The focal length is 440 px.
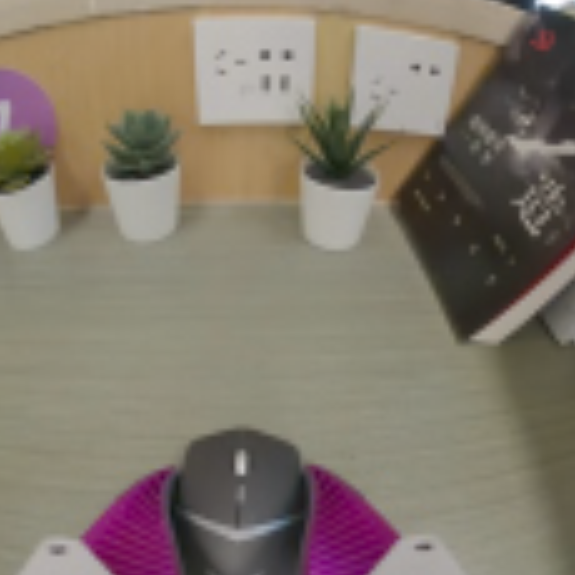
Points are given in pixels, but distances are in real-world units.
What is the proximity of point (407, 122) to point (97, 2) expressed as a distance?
264 millimetres

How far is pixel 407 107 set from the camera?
0.33 meters

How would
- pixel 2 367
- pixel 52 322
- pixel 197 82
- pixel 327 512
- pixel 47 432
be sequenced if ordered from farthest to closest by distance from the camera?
pixel 197 82
pixel 52 322
pixel 2 367
pixel 47 432
pixel 327 512

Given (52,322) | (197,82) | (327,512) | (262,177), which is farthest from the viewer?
(262,177)

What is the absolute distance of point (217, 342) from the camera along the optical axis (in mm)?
264

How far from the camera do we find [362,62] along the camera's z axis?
1.004 feet

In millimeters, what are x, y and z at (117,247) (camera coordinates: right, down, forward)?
(-133, -33, 326)

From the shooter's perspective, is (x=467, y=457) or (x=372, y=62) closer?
(x=467, y=457)

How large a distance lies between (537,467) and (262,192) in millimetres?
305

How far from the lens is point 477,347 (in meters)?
0.28

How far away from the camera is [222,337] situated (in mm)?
266

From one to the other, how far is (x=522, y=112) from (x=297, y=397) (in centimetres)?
26.0

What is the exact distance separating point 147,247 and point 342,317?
0.16 metres

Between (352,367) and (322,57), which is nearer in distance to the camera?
(352,367)

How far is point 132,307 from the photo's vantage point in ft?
0.92

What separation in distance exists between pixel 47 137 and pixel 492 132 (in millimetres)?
361

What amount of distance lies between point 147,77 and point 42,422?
258 millimetres

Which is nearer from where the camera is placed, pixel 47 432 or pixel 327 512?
pixel 327 512

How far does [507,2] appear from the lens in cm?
30.1

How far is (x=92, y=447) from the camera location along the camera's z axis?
200 millimetres

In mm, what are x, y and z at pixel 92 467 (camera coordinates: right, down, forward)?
(-97, 91, 192)

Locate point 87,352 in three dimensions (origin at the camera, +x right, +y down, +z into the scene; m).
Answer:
(-0.122, 0.040, 0.247)

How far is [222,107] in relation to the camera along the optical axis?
0.32 m
